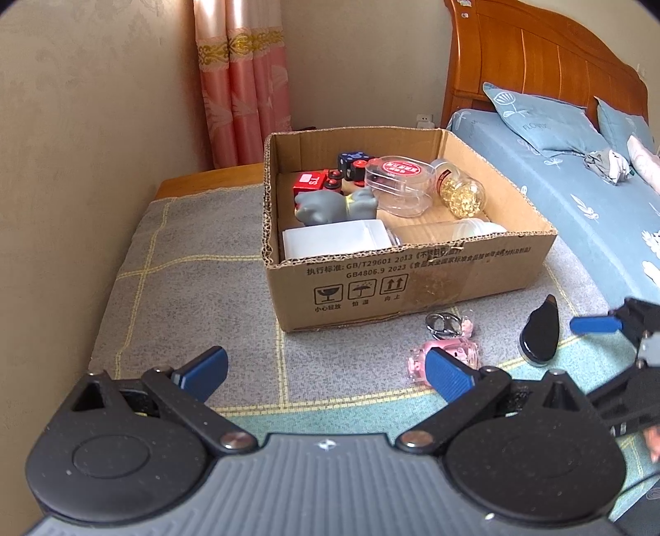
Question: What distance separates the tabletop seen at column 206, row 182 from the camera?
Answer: Relative to the camera, the tabletop seen at column 206, row 182 sits at a depth of 16.4in.

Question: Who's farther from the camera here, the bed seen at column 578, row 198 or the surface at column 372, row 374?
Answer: Between the bed seen at column 578, row 198 and the surface at column 372, row 374, the one lying at greater depth is the bed seen at column 578, row 198.

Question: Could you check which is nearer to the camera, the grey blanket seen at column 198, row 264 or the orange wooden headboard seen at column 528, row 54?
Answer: Of the grey blanket seen at column 198, row 264 and the orange wooden headboard seen at column 528, row 54, the shallower in depth is the grey blanket.

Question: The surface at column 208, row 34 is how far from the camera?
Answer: The distance from the camera to the surface at column 208, row 34 is 17.8in.

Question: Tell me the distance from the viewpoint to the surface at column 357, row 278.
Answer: Relative to the camera, the surface at column 357, row 278 sits at a depth of 8.2in.

